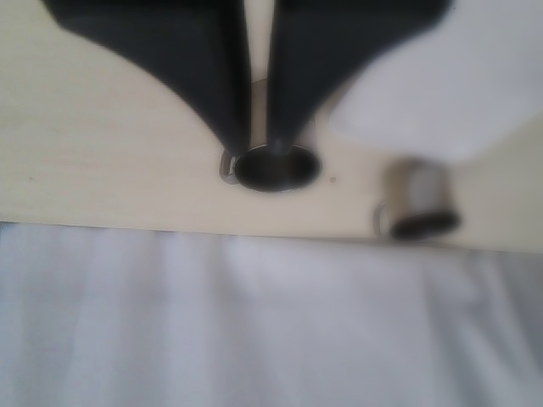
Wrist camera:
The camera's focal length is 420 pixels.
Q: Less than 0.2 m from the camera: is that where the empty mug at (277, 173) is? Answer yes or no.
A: no
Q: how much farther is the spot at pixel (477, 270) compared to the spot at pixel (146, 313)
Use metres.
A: 0.140
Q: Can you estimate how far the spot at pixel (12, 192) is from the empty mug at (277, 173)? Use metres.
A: 0.399
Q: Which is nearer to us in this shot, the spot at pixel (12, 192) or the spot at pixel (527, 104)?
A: spot at pixel (527, 104)
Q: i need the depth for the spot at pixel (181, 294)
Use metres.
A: 0.663
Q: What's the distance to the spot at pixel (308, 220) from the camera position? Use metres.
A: 0.691
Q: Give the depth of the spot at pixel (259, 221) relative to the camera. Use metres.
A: 0.689
